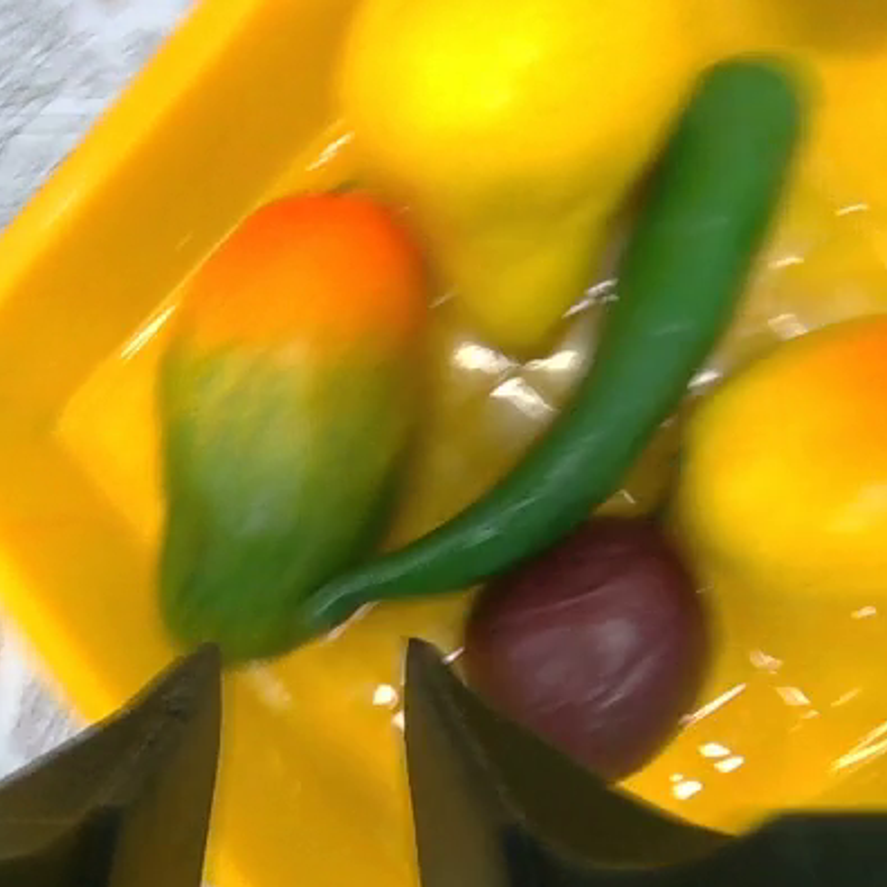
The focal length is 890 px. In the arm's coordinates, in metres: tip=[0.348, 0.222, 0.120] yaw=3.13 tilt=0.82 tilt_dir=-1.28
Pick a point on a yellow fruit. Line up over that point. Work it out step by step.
Yellow fruit: at (510, 117)
Where the gripper would land: (393, 604)
Error right in the picture: about 0.028 m
Error up in the picture: about 0.096 m
Picture right, in the arm's axes = (cos(yaw), sin(yaw)) = (cos(3.13), sin(3.13)) = (-1.000, 0.012)
Picture up, in the arm's axes = (-sin(yaw), cos(yaw)) = (-0.012, -1.000)
Move = error right * picture right + error up * picture up = 0.028 * (-1.000, 0.012) + 0.096 * (-0.012, -1.000) = (-0.029, -0.096) m
Target = tip + move = (0.348, 0.222) + (-0.029, -0.096) = (0.319, 0.126) m
Distance to move = sqrt((-0.029)^2 + (-0.096)^2) = 0.100 m
Lined up to begin with (within 0.02 m)? 0.100 >= 0.02, so no
